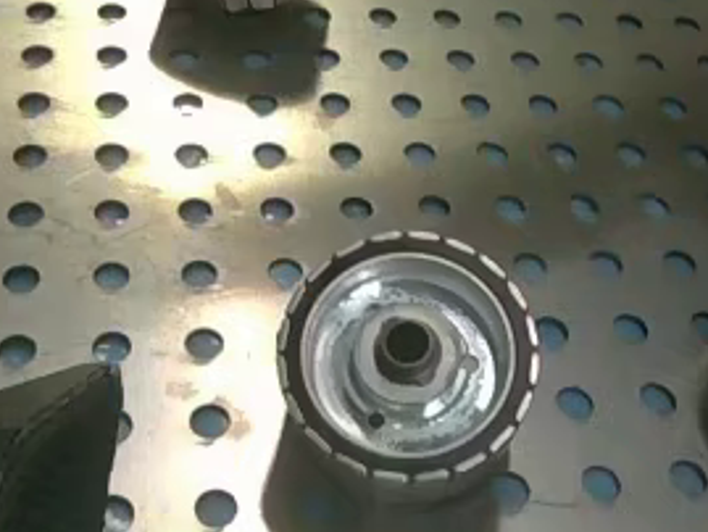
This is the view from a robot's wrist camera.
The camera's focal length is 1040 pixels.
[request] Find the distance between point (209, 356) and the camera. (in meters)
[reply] 0.168 meters
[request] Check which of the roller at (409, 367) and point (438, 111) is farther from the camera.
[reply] point (438, 111)
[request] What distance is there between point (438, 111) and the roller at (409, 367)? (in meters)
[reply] 0.086 meters
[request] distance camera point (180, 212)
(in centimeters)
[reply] 18.8 centimeters
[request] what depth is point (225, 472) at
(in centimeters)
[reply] 15.5 centimeters
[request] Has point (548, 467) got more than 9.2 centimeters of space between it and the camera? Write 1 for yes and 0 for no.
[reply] 1
